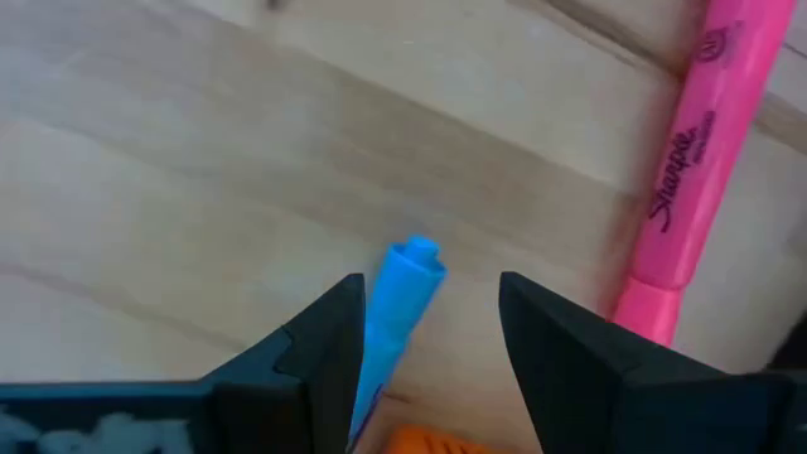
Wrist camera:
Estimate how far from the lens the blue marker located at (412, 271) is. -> 12.7 cm
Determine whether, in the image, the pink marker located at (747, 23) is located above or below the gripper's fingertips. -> above
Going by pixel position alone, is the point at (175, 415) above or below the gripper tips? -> below
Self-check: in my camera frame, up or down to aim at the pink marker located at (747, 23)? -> up
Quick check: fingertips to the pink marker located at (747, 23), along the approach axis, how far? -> 2.9 cm
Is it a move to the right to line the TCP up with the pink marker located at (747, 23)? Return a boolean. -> true
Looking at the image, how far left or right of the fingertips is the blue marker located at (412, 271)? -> 0.7 cm left
